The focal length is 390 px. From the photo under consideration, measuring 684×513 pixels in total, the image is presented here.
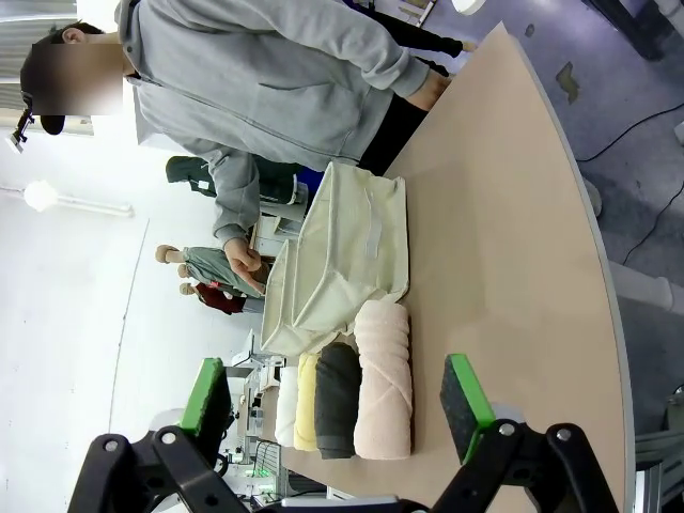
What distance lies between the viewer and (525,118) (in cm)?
38.1

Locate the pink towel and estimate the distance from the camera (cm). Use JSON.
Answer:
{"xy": [384, 378], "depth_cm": 48.7}

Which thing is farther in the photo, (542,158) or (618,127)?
(618,127)

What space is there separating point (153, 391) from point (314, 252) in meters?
4.299

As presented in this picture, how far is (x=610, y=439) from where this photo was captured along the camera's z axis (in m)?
0.220

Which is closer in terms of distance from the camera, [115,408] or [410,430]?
[410,430]

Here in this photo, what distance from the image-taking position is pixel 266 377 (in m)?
2.736

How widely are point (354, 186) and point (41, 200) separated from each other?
4.177 meters

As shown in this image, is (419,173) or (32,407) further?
(32,407)

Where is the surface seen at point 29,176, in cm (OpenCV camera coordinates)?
(-397.8, -110.9, 367.7)

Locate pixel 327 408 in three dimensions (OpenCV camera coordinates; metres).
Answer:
(-0.027, 0.248, 0.636)

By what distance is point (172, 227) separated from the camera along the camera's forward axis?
4892 mm

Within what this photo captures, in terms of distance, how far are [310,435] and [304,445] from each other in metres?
0.026

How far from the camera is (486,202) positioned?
43.4 centimetres

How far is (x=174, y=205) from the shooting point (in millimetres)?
4543

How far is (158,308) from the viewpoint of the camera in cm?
446.4

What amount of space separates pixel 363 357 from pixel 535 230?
0.286 metres

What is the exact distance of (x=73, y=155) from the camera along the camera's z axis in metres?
3.490
